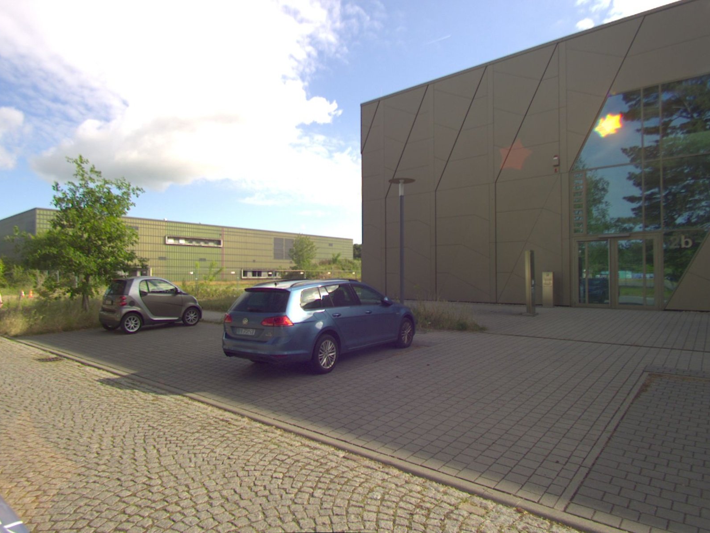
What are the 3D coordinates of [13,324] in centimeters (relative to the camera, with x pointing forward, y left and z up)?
(1226, 987, -164)

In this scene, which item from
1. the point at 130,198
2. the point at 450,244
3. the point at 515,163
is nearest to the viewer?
the point at 130,198

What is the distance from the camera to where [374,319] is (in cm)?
812

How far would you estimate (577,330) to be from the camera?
36.9ft

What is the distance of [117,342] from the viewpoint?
34.5 ft

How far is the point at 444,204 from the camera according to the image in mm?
20078

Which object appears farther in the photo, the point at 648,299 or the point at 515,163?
the point at 515,163

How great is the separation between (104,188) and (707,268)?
20.0m

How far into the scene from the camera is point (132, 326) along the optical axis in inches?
469

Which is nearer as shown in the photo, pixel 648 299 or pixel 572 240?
pixel 648 299

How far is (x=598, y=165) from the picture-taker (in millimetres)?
16450

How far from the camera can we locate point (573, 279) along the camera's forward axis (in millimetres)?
16838

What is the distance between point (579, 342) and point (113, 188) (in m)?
14.6

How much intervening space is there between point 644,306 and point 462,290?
6.46 meters

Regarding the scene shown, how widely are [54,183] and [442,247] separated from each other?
15.2 m

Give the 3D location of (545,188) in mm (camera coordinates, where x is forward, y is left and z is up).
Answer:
(17505, -7299, 2923)

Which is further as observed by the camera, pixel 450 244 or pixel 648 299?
pixel 450 244

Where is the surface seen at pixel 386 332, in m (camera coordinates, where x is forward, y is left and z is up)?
(8.51, -0.60, -1.23)

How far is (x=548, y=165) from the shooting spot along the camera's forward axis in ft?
57.1

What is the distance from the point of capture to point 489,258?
739 inches

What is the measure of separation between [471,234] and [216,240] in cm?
6546

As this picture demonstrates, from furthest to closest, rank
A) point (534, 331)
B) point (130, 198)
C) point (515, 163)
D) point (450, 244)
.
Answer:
1. point (450, 244)
2. point (515, 163)
3. point (130, 198)
4. point (534, 331)

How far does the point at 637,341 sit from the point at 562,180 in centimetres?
910
